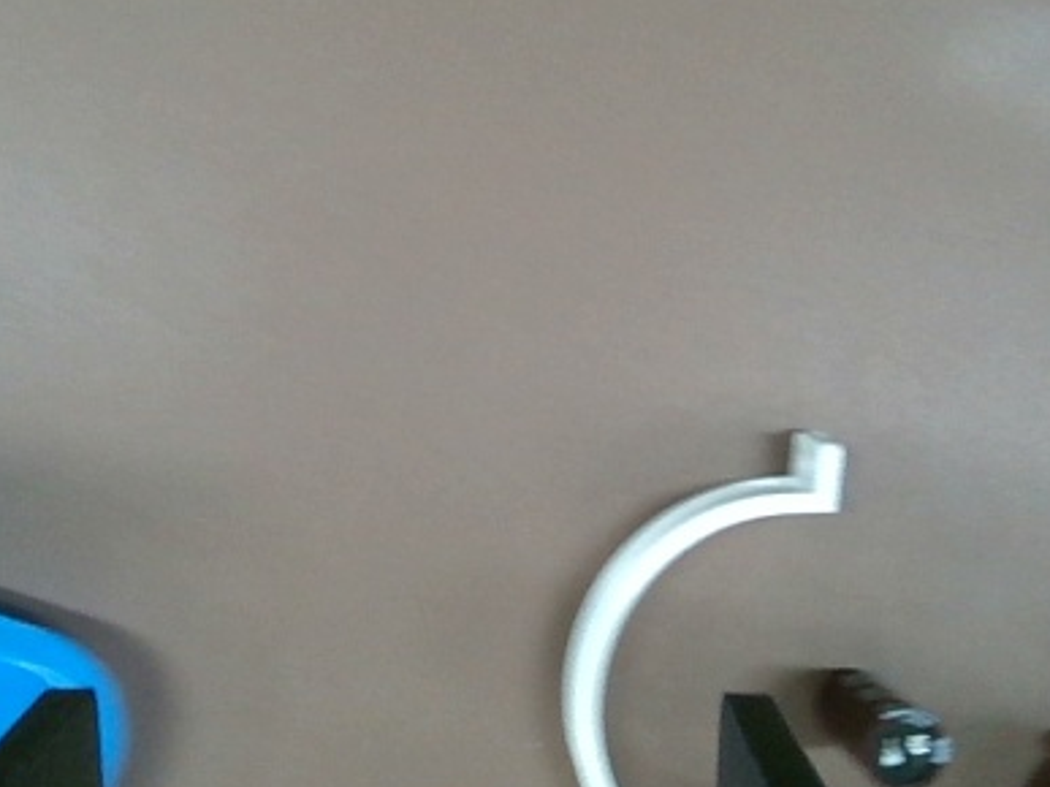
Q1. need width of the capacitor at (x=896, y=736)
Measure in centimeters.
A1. 2.5 cm wide.

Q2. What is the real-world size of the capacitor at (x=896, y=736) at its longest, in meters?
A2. I make the capacitor at (x=896, y=736) about 0.051 m.

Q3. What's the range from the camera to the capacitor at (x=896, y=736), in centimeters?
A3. 34.5 cm, roughly.

